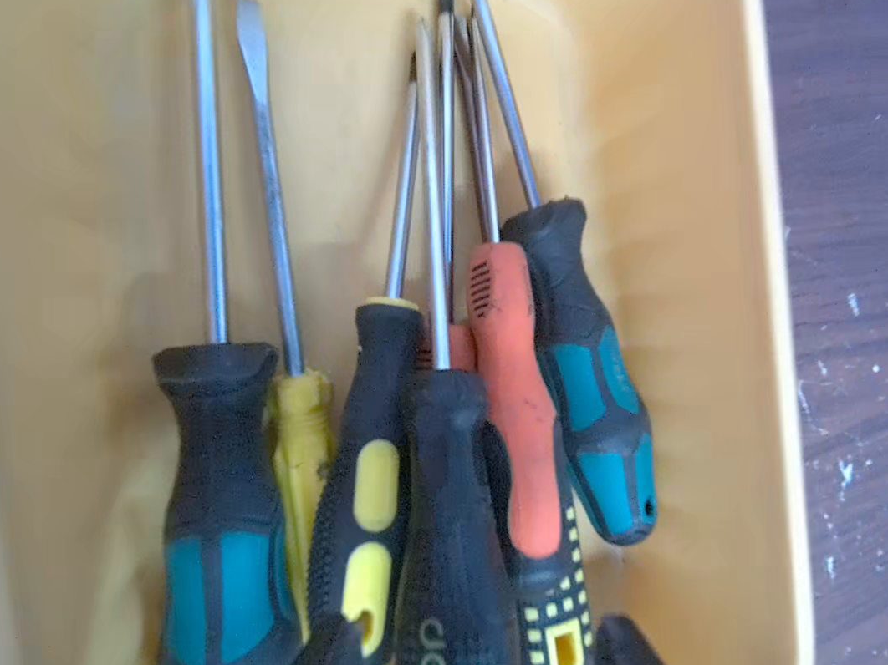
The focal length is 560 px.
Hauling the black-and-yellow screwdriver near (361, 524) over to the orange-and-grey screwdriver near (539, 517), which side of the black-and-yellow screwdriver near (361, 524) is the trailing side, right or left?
left
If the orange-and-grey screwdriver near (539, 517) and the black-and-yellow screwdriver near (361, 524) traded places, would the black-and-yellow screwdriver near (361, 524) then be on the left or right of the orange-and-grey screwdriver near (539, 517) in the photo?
right
